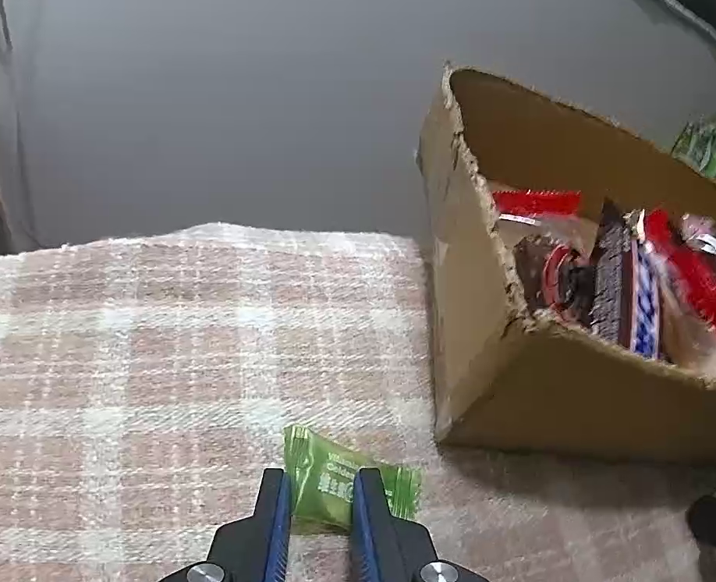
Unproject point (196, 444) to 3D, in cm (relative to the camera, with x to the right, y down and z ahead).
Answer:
(-4.6, 4.3, 12.5)

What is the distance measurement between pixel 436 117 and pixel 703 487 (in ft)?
0.644

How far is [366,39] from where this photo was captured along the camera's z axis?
53.0 centimetres

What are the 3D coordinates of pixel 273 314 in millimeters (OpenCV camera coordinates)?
(-29, 8, 164)

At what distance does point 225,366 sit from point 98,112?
0.513m

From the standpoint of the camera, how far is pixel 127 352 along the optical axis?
0.140 m

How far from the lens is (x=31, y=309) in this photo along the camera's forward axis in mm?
140

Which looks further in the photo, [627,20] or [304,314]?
[627,20]

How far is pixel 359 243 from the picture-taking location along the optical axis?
0.677 feet

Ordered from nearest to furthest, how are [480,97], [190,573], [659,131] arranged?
[190,573]
[480,97]
[659,131]

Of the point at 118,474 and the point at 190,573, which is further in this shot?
the point at 118,474

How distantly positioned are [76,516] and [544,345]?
12.6 cm

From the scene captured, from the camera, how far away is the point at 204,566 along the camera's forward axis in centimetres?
7.1

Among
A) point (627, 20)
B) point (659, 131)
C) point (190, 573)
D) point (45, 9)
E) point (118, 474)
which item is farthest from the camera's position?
point (659, 131)

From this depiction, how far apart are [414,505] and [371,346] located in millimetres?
57

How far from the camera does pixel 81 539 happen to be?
98 millimetres

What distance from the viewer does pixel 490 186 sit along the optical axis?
0.813 feet

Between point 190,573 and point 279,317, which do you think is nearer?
point 190,573

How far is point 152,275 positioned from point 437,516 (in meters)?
0.126

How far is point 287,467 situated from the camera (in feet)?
0.414

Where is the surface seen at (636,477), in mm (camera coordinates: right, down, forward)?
(109, 67, 152)

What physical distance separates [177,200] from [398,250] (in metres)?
0.514

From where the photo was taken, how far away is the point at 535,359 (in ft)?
0.347
